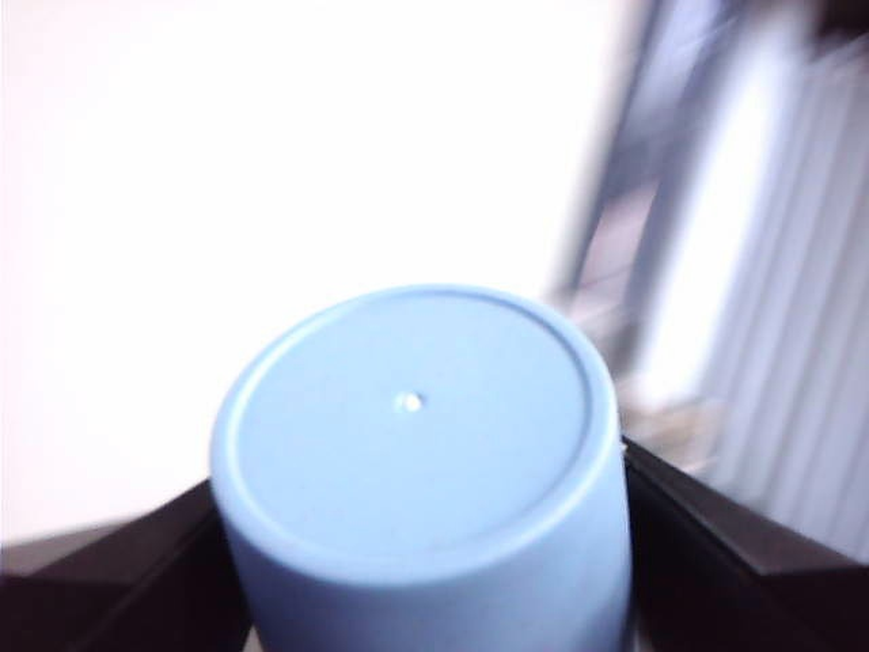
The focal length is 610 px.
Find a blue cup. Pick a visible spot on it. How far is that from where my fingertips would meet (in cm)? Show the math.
Where the fingertips would meet: at (444, 451), depth ≈ 13.3 cm
Blue cup: at (414, 463), depth ≈ 8.3 cm
Forward = object depth - fingertip depth = 8.3 - 13.3 = -5.0 cm
Right of the fingertips ≈ -0.4 cm
Down from the fingertips ≈ -0.8 cm
Distance = √(forward² + right² + down²) = √((-5.0)² + (-0.4)² + (-0.8)²) = 5.1 cm
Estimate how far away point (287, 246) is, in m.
0.852
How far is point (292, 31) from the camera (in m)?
0.749
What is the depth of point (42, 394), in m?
0.695
